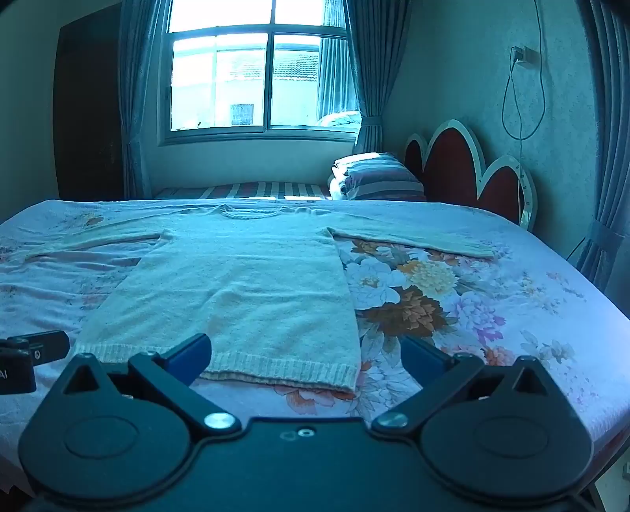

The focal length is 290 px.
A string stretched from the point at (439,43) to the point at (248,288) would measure 7 feet.
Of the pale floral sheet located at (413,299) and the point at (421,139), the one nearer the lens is the pale floral sheet located at (413,299).
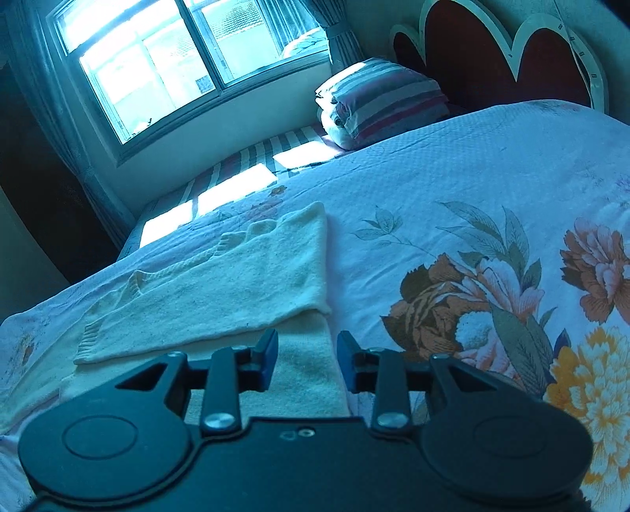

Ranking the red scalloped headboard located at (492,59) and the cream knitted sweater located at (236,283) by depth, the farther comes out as the red scalloped headboard.
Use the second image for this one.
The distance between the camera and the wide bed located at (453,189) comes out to 1 foot.
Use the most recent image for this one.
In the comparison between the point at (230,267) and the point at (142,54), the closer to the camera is the point at (230,267).
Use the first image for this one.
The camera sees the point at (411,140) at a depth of 7 feet.
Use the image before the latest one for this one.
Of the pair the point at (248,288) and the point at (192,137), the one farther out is the point at (192,137).
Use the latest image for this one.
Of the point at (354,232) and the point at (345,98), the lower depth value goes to the point at (354,232).
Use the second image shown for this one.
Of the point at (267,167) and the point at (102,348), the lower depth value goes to the point at (102,348).
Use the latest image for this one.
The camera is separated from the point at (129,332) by 1 foot.
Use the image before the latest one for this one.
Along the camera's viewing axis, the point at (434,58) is 5 feet out.
